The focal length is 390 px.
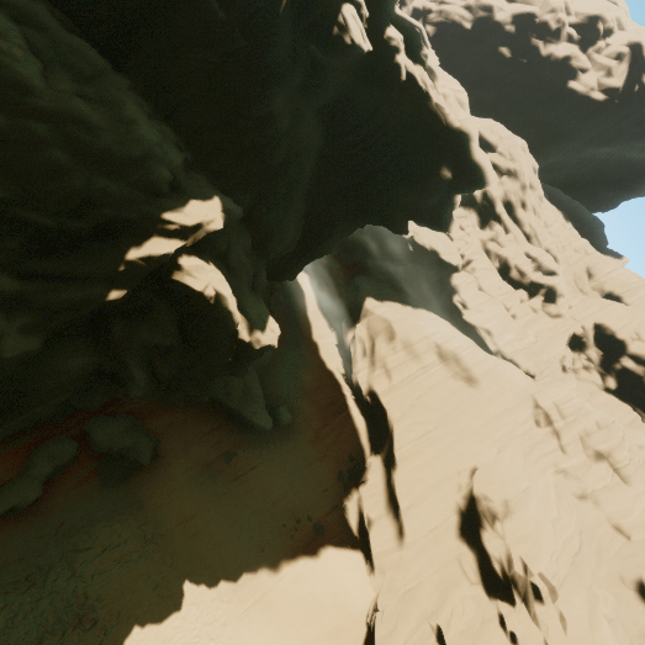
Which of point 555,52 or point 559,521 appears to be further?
point 555,52

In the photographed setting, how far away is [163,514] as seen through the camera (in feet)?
63.1

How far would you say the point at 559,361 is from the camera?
1478 inches

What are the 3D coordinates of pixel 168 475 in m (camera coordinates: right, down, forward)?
(-7.95, 7.83, 19.96)

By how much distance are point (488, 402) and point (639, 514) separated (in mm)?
10394

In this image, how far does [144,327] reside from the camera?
42.9ft

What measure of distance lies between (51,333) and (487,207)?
4547 centimetres

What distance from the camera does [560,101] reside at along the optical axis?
56.7m

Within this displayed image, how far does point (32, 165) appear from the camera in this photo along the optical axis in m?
9.90

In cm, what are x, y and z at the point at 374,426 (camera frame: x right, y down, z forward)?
(408, 831, 3222)

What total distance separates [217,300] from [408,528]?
18652 mm

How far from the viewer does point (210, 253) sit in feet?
48.2

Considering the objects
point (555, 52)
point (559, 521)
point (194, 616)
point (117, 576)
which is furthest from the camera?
point (555, 52)

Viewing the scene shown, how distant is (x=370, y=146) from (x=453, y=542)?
77.4 feet

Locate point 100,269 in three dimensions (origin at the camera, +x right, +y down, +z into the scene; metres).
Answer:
(-6.41, -1.53, 10.99)

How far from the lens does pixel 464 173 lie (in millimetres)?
24243

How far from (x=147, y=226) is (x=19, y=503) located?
37.1ft

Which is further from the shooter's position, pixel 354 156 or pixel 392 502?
pixel 392 502

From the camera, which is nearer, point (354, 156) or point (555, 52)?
point (354, 156)

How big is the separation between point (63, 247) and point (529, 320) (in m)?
40.6

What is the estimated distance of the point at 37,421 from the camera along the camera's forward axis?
1400 centimetres

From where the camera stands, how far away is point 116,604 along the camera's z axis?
15.9 metres

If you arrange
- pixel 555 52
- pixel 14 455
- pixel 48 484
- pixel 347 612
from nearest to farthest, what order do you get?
pixel 14 455 → pixel 48 484 → pixel 347 612 → pixel 555 52
